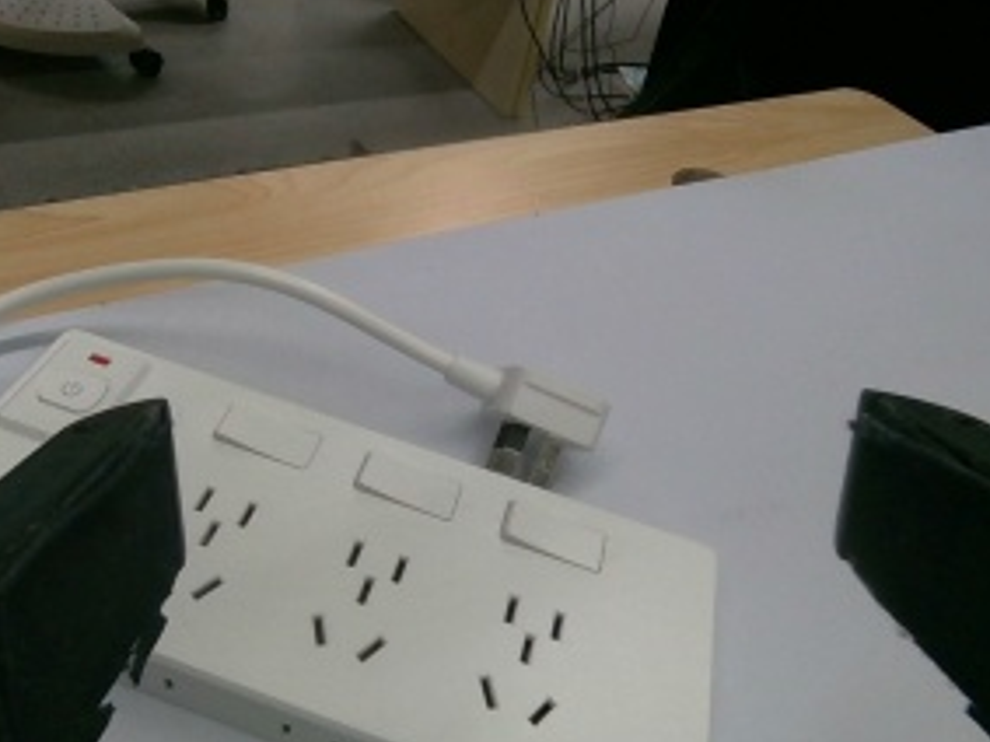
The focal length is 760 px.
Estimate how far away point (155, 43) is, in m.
1.742
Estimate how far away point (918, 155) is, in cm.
47.9
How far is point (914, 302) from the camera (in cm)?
36.9
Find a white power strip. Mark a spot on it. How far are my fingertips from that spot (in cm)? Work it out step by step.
Where the fingertips would meet: at (495, 435), depth ≈ 11.4 cm
White power strip: at (439, 624), depth ≈ 19.5 cm
Ahead = object depth − fingertip depth = 19.5 − 11.4 = 8.1 cm
Right of the fingertips ≈ -0.8 cm
Down from the fingertips ≈ 5.4 cm
Total distance = √(ahead² + right² + down²) = √(8.1² + (-0.8)² + 5.4²) = 9.8 cm
